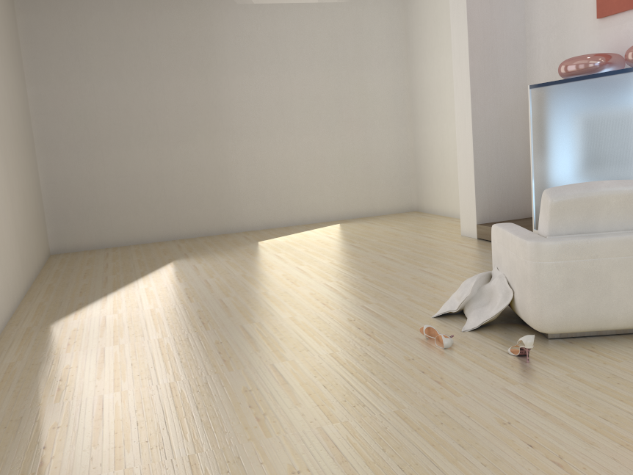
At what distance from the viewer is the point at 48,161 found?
28.2 feet

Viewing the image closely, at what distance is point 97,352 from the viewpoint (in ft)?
13.5

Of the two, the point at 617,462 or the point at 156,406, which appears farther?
the point at 156,406

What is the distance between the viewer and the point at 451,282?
523cm

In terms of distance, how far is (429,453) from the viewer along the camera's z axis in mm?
2463

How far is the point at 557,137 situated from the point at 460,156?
1668mm

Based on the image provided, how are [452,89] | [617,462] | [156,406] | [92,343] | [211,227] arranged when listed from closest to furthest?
[617,462] < [156,406] < [92,343] < [452,89] < [211,227]

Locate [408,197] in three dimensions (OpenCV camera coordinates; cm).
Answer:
(144, -62, 1018)

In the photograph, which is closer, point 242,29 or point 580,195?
point 580,195

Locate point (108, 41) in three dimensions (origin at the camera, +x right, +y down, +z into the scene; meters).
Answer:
(-2.75, -2.59, 8.63)

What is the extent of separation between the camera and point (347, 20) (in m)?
9.57

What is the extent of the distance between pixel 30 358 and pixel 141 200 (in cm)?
508

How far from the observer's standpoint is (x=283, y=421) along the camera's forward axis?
9.40ft

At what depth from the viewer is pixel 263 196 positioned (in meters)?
9.49

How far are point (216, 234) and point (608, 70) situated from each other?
5663 millimetres

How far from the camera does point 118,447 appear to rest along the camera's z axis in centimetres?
274

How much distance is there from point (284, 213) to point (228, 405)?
663 cm

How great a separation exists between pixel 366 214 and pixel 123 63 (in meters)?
4.09

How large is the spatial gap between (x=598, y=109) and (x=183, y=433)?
13.6 ft

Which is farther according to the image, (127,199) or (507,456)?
(127,199)

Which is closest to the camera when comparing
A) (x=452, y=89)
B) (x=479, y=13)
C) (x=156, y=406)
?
(x=156, y=406)

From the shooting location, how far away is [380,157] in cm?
996

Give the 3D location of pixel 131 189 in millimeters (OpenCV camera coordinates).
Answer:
(-2528, -653, 8931)
